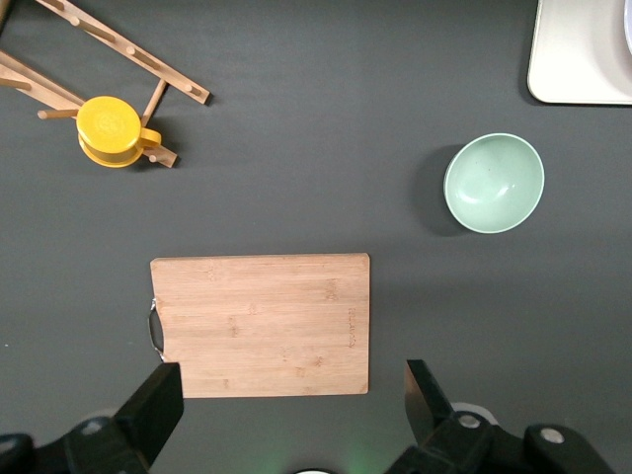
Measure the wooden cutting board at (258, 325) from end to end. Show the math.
True span ~ 32.5 cm
Opposite edges: (162, 328), (369, 323)
Span in the image = sqrt((369 - 162)**2 + (328 - 323)**2) = 207 px
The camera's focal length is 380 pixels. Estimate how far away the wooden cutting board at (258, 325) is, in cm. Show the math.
Distance from the camera = focal length * true span / span in the image = 380 * 32.5 / 207 = 59.7 cm
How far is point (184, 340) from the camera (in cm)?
60.6
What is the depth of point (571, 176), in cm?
56.3
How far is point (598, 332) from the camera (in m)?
0.624
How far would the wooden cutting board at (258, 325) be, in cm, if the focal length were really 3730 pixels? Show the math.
Distance from the camera = focal length * true span / span in the image = 3730 * 32.5 / 207 = 585.6 cm
